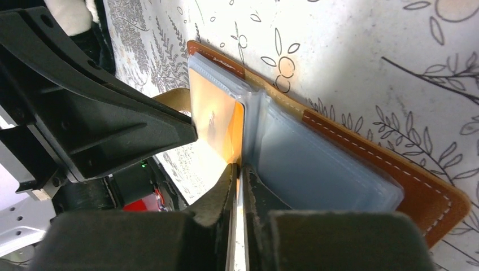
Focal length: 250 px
left or right the card holder at pixel [434, 204]: Right
the card holder at pixel [434, 204] depth from viewpoint: 3 inches
